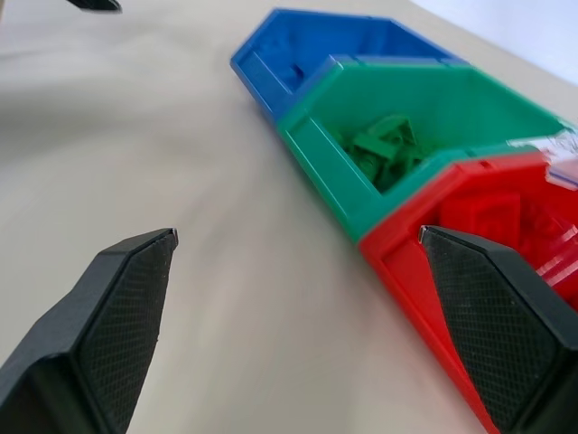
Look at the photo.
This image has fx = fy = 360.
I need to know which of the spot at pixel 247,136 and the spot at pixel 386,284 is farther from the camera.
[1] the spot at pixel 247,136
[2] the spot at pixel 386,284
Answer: [1]
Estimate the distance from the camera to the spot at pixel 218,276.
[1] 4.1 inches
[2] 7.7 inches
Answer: [2]
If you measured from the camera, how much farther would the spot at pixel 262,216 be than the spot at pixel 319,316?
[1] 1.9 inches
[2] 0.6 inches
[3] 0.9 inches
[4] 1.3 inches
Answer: [1]
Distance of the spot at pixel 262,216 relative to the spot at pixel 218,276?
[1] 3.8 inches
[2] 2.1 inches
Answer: [2]
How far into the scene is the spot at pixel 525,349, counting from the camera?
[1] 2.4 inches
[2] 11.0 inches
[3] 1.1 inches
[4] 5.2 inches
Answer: [1]
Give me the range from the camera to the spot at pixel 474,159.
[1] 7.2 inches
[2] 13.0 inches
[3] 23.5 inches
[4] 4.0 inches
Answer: [1]
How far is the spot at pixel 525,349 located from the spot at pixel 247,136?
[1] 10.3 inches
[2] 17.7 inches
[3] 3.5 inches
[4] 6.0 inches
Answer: [1]
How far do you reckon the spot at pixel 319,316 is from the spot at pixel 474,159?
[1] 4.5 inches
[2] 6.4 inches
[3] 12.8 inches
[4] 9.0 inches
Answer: [1]
